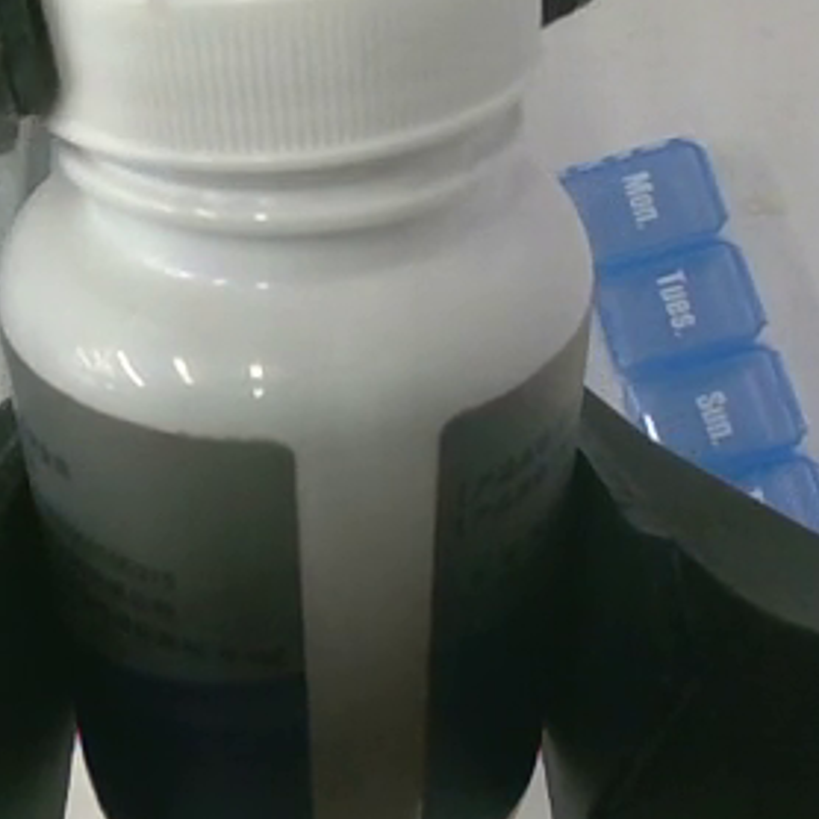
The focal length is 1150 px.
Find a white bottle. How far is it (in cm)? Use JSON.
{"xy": [296, 284], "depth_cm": 8.1}
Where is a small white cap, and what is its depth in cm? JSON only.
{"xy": [269, 13], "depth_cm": 7.2}
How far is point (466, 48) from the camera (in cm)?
7.8
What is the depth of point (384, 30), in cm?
7.4
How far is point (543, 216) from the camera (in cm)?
9.2
